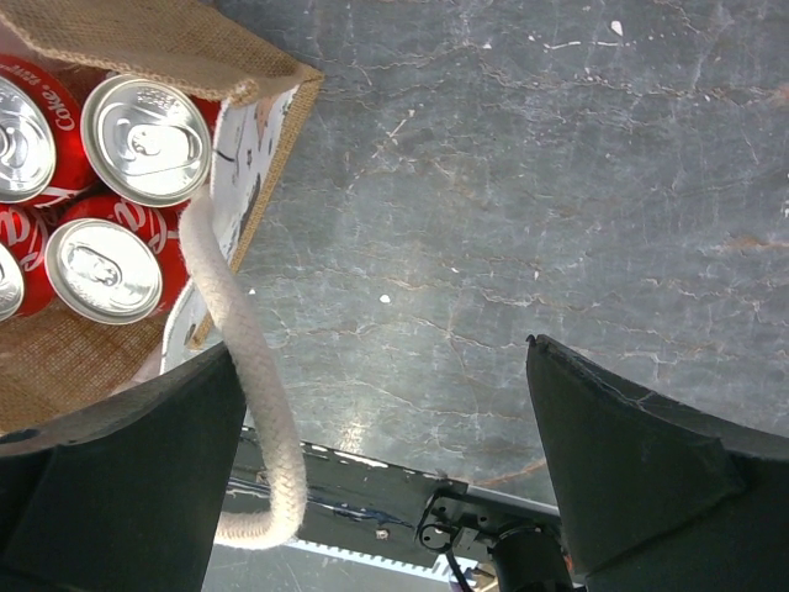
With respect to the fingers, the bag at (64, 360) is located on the left.
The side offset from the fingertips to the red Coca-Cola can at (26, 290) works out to 17.3 cm left.
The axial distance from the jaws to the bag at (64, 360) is 5.8 cm.
